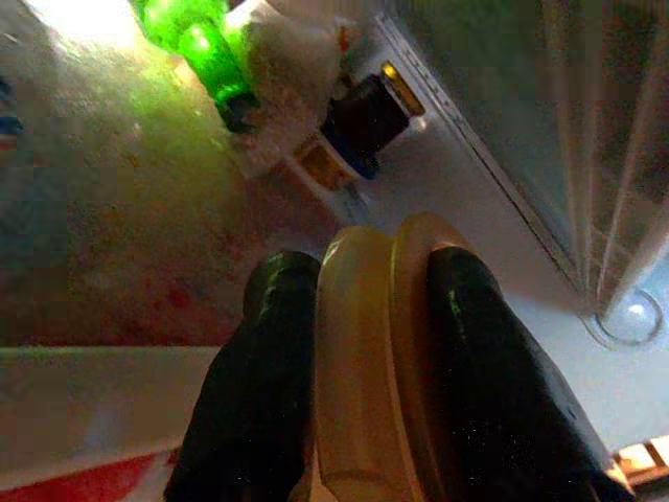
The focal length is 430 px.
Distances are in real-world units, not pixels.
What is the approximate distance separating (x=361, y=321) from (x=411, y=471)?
0.084 ft

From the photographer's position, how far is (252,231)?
29.5 centimetres

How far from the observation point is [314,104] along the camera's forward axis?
0.38 metres

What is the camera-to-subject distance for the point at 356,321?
77 mm

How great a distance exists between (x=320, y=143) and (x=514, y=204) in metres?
0.22

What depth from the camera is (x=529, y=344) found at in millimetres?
64

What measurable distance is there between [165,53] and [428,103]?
315mm

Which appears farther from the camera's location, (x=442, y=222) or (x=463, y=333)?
(x=442, y=222)

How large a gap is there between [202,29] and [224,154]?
101mm

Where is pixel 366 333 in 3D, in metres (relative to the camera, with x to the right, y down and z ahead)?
(0.005, 0.015, 0.075)

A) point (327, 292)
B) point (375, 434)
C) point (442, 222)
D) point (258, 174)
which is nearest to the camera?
point (375, 434)

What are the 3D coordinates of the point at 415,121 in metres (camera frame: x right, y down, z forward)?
(0.093, -0.153, 0.517)

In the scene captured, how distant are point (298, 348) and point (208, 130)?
0.29 meters

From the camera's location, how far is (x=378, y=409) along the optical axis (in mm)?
66

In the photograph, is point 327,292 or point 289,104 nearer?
point 327,292

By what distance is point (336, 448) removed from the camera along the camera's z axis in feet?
0.21

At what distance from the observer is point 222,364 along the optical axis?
0.212 ft

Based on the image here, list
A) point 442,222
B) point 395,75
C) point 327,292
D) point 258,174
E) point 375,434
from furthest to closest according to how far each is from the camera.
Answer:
point 395,75 > point 258,174 > point 442,222 > point 327,292 > point 375,434

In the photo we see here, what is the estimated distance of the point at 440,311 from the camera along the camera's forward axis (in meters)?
0.08

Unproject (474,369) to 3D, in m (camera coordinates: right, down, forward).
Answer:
(0.019, 0.017, 0.061)

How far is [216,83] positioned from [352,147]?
18.5 cm

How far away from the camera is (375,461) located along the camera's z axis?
0.06 meters
